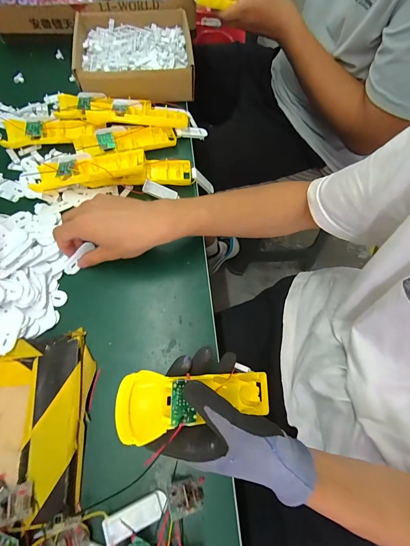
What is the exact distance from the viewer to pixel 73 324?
34.7 cm

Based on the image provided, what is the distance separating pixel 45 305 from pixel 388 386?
42.4cm

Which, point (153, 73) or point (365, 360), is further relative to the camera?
point (153, 73)

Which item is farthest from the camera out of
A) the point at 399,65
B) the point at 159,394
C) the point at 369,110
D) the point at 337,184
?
the point at 369,110

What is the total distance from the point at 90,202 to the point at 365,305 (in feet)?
1.134

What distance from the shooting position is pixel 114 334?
1.145 ft

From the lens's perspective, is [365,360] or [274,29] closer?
[365,360]

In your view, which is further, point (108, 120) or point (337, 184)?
point (108, 120)

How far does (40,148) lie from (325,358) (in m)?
0.560

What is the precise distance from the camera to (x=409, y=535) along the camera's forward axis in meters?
0.279

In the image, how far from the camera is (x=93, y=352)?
0.338 m

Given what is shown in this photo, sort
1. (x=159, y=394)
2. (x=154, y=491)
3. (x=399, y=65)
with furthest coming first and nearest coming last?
1. (x=399, y=65)
2. (x=154, y=491)
3. (x=159, y=394)

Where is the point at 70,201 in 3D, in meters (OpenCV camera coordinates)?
(-0.198, -0.108, 0.405)

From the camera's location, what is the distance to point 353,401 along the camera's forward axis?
37.2 centimetres

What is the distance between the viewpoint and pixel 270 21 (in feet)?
1.494

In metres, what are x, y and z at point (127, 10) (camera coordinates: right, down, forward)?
(-0.149, -0.508, 0.504)

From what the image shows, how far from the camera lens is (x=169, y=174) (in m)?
0.428

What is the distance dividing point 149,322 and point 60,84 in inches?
20.84

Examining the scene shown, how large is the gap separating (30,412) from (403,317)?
39.6 centimetres

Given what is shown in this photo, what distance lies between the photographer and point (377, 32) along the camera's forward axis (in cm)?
38.6

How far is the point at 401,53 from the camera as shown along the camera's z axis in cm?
35.8

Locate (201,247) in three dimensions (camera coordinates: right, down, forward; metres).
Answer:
(-0.005, -0.037, 0.391)

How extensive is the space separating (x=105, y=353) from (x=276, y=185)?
0.313 metres
